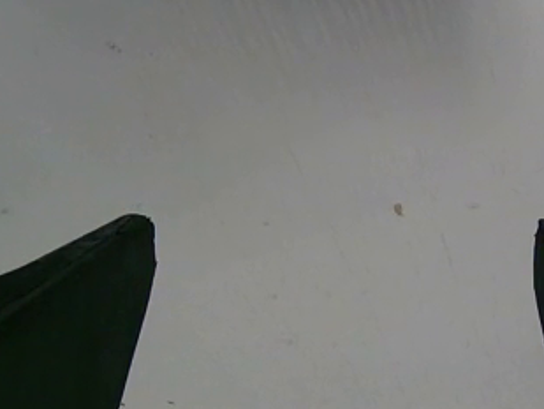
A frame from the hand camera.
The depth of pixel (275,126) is 252 mm.
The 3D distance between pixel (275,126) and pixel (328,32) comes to 44 mm.
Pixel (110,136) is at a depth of 269 mm.
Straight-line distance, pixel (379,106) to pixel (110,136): 103 mm.
